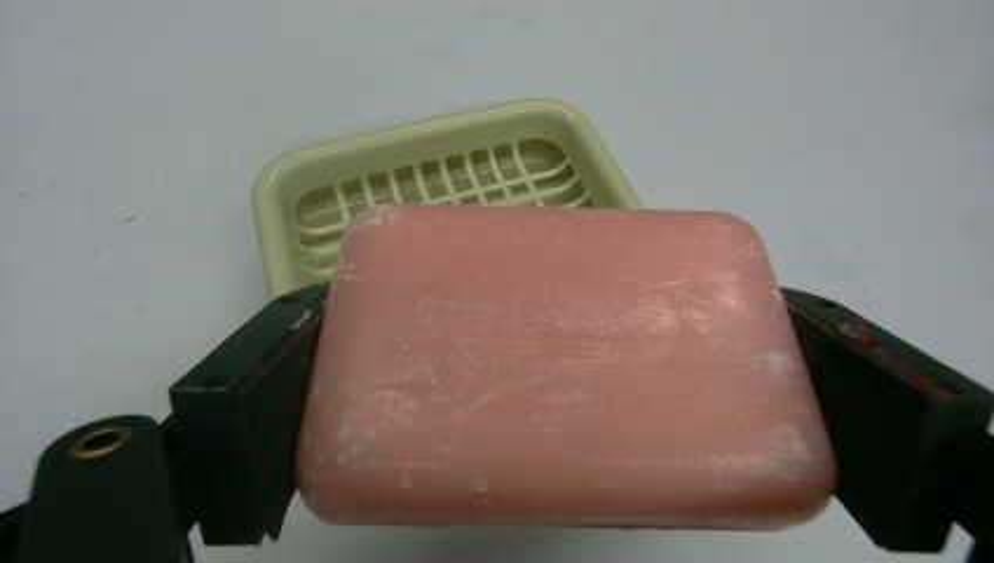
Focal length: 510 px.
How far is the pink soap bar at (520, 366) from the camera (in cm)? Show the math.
Physical size ≈ 7.1 cm
Edge pixels: (318, 364), (806, 369)
Size in pixels = √((806 - 318)² + (369 - 364)²) = 488 px
Depth = focal length · physical size / size in pixels = 510 · 7.1 / 488 = 7.4 cm
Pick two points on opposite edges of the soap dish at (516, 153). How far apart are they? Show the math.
Physical size ≈ 12.0 cm
Edge pixels: (259, 228), (603, 145)
Size in pixels = √((603 - 259)² + (228 - 145)²) = 354 px
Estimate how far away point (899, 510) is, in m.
0.065
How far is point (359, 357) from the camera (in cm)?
7.3
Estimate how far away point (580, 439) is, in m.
0.066
